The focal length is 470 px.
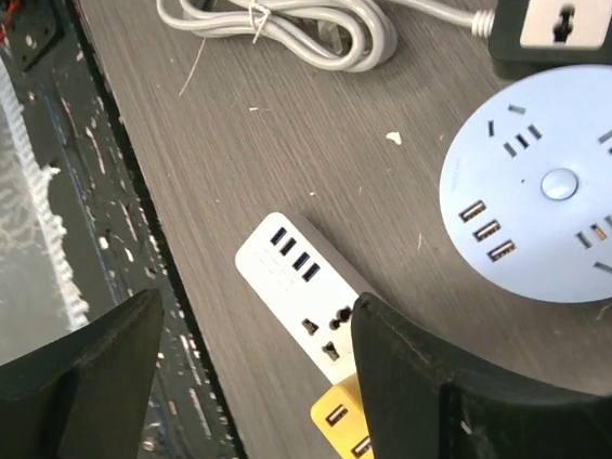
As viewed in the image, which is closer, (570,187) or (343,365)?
(570,187)

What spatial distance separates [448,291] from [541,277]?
0.057 meters

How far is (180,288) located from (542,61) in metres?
0.279

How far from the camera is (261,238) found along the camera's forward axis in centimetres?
29.4

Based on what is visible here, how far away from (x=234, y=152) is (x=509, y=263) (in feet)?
0.654

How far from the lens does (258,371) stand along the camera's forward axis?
326 mm

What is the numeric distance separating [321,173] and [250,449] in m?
0.200

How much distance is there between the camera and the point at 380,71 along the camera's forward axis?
0.975 ft

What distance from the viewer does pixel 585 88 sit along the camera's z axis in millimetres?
221

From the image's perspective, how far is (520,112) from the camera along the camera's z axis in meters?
0.234

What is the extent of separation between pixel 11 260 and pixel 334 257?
0.361 m

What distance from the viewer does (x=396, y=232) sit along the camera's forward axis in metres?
0.288

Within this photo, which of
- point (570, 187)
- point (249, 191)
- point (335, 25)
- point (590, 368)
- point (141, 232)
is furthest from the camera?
point (141, 232)

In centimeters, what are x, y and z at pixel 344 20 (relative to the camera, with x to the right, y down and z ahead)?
(2.1, -11.5, 26.2)

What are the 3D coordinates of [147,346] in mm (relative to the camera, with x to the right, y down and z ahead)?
(-45, 33, 128)

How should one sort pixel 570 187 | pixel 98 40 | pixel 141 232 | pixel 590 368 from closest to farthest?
1. pixel 570 187
2. pixel 590 368
3. pixel 141 232
4. pixel 98 40

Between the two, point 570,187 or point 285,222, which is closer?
point 570,187

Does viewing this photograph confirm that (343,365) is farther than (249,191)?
No

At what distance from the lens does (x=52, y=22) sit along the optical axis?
42.9 cm

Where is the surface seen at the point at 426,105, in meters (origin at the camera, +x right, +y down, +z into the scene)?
(0.070, -0.072, 0.284)

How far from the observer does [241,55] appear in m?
0.344

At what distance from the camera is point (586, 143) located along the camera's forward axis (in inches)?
8.64

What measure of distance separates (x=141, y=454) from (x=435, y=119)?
333mm
